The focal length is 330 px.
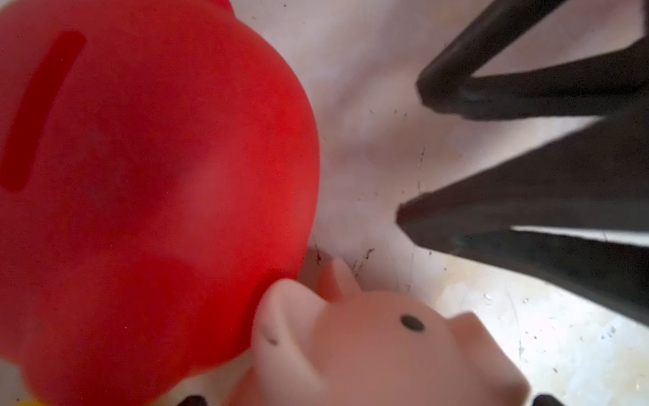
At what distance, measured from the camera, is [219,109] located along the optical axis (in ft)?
0.271

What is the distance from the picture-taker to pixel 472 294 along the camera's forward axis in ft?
0.513

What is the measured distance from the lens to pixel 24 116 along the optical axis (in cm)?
7.8

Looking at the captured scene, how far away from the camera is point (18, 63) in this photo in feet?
0.260

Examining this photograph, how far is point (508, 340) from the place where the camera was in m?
0.152

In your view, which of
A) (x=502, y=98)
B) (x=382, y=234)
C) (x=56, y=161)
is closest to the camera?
(x=56, y=161)

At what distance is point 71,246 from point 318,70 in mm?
130

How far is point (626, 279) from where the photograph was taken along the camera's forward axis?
0.065 m

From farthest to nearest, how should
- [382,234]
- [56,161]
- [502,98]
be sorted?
[382,234]
[502,98]
[56,161]

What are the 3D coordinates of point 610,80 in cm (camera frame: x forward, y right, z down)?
(9.2, 8.6, -3.4)

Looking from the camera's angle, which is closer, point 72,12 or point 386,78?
point 72,12

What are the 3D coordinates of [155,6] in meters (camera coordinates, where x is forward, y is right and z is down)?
(0.085, -0.038, -0.042)

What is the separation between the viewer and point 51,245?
76 millimetres

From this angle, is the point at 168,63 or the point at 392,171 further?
the point at 392,171

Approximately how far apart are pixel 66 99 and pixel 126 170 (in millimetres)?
18

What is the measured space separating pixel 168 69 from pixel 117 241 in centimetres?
3.7

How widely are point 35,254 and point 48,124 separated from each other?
2.5cm

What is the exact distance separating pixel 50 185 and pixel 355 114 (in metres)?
0.123

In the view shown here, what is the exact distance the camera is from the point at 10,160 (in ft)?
0.255

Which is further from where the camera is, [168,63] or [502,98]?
[502,98]

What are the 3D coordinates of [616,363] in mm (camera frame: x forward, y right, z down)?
(144, 146, 75)

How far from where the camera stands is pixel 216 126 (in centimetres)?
8.2
